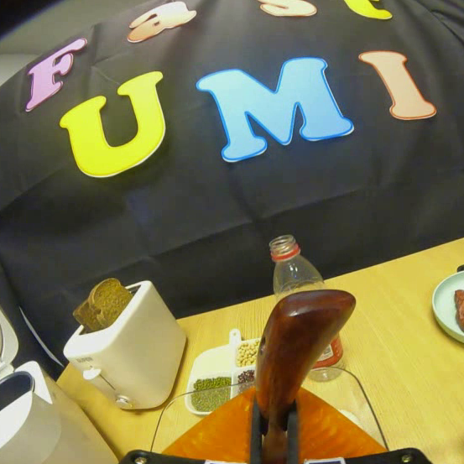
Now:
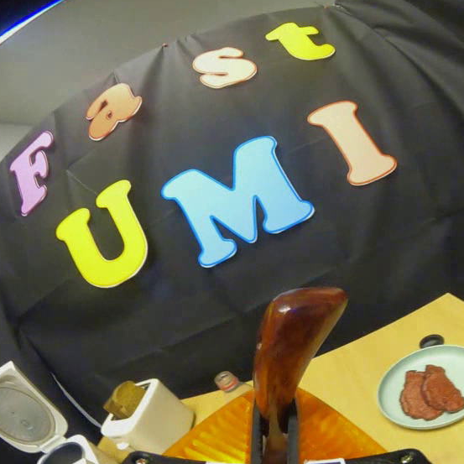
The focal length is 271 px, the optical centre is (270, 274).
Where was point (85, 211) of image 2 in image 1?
[101, 99]
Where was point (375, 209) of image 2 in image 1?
[411, 145]
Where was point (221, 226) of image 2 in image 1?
[254, 123]
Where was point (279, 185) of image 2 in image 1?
[324, 99]
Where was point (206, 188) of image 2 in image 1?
[247, 87]
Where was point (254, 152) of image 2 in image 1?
[304, 67]
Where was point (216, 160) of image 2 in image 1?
[262, 67]
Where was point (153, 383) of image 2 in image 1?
[144, 286]
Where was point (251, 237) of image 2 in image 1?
[285, 139]
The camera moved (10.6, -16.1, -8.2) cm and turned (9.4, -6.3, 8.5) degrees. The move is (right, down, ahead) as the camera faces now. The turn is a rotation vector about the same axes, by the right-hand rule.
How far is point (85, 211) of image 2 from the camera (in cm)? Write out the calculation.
Same point in image 1: (101, 99)
Lens distortion: too large to triangulate
Depth by eye ≈ 68.8 cm
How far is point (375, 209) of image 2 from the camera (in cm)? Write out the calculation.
Same point in image 1: (411, 145)
Lens distortion: too large to triangulate
Depth by eye ≈ 65.6 cm
